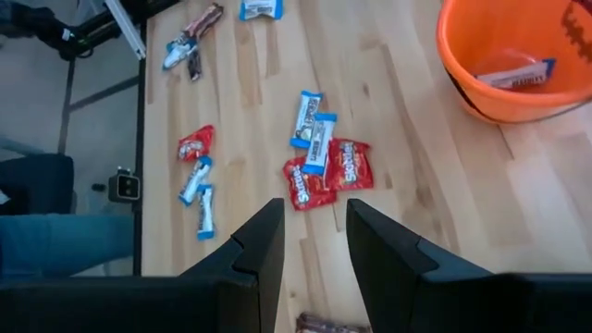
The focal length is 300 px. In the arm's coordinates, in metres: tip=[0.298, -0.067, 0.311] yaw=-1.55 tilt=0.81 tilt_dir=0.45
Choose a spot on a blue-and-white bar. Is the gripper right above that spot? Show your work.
Blue-and-white bar: at (518, 71)
Going straight down, the gripper lands at: (401, 259)
Error right in the image ≈ 0.161 m
Error up in the image ≈ 0.208 m
Image right, in the arm's axes = (cos(yaw), sin(yaw)) = (cos(-1.55), sin(-1.55)) = (0.021, -1.000)
Image up, in the arm's axes = (-sin(yaw), cos(yaw)) = (1.000, 0.021)
Move = error right × image right + error up × image up = 0.161 × (0.021, -1.000) + 0.208 × (1.000, 0.021) = (0.211, -0.157) m
Target = tip + move = (0.298, -0.067) + (0.211, -0.157) = (0.509, -0.224) m
Distance to move = √(0.211² + (-0.157)²) = 0.263 m
Lined up (within 0.02 m)? 0.263 ≥ 0.02, so no
